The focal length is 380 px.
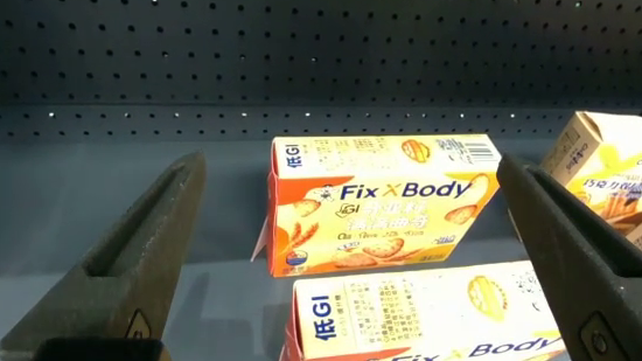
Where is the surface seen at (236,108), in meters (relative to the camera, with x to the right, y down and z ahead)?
(-0.089, -0.077, 0.407)

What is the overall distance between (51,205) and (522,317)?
0.389m

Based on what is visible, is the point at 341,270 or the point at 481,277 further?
the point at 341,270

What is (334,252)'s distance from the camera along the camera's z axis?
0.314 meters

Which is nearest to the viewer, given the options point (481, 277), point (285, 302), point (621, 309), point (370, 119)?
point (621, 309)

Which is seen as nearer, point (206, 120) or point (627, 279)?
point (627, 279)

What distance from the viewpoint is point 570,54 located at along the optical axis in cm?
41.5

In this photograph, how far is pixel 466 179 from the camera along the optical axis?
26.7 cm

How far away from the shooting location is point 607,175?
0.310 meters

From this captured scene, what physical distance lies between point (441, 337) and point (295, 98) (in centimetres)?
28.9

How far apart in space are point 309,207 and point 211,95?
196 mm

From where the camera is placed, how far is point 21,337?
63 mm

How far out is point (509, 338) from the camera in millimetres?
189

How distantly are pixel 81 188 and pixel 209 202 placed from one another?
4.85 inches

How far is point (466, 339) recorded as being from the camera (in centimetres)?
18.4

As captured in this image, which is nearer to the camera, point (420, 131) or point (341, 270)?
point (341, 270)

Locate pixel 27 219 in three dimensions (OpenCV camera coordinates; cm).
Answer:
(-26.1, 3.4, 34.7)

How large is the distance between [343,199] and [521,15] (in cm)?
27.5

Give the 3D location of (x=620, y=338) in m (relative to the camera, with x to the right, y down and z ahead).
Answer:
(0.055, 0.029, 0.070)

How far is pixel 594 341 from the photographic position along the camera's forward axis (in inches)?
3.05

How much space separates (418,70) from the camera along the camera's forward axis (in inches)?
15.72

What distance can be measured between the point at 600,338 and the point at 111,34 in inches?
15.14

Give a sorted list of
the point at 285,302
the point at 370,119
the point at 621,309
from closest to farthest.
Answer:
the point at 621,309 → the point at 285,302 → the point at 370,119
